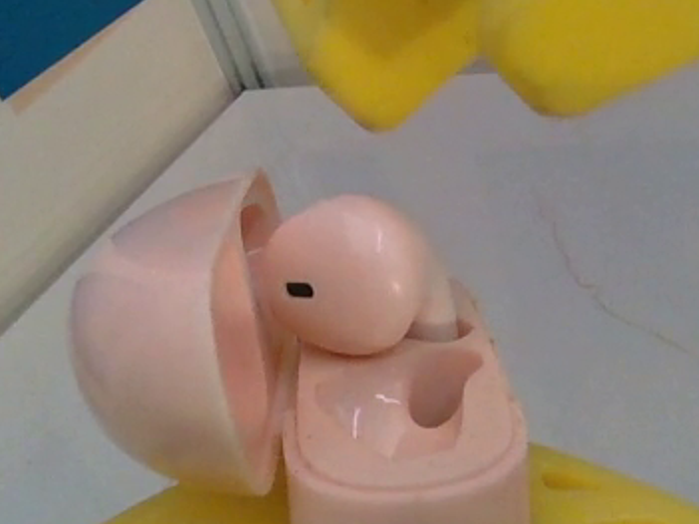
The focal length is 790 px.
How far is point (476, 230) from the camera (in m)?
0.528
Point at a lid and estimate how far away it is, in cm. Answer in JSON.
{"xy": [184, 367], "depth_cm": 6.8}
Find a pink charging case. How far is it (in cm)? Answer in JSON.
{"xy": [399, 443], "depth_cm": 6.8}
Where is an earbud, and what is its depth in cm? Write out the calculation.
Position in the image: (351, 277)
Opposite edges: (339, 198), (367, 353)
Size in pixels = sqrt((367 - 339)^2 + (353 - 198)^2) = 158 px
Real size: about 1.5 cm
Distance from the camera = focal length * real size / size in pixels = 790 * 1.5 / 158 = 7.5 cm
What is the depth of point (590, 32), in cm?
7.1
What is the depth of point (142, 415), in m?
0.070
